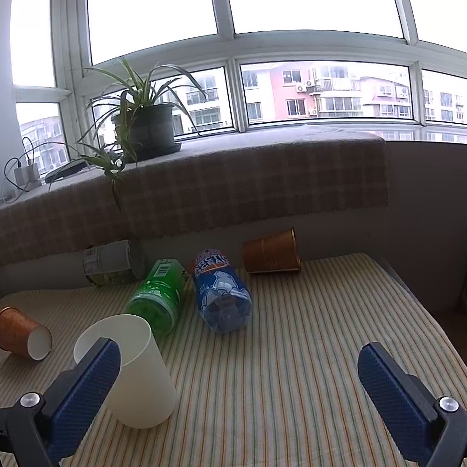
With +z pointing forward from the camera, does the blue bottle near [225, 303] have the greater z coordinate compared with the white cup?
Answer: yes
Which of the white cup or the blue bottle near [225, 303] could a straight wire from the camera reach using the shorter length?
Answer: the white cup
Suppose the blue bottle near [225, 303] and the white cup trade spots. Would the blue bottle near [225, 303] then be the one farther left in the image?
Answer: yes
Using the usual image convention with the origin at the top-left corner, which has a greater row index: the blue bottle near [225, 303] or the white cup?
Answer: the white cup
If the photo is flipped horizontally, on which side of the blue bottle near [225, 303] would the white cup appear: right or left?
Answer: right
